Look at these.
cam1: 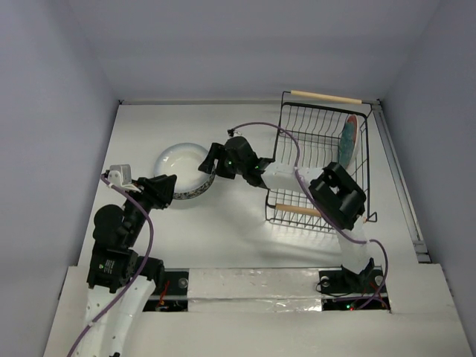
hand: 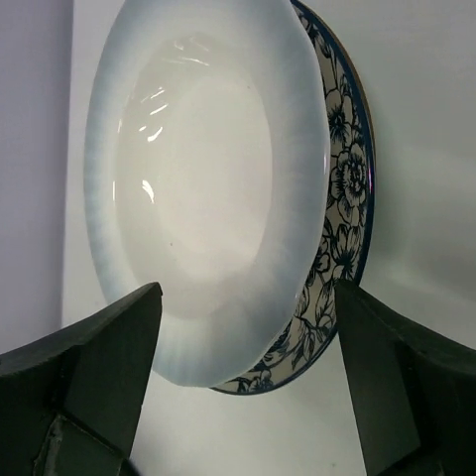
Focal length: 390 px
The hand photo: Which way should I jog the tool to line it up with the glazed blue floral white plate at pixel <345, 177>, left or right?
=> right
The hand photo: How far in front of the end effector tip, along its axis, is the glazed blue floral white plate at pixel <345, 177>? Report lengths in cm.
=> approximately 4.0 cm
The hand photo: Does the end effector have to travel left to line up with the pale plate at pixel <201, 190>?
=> yes
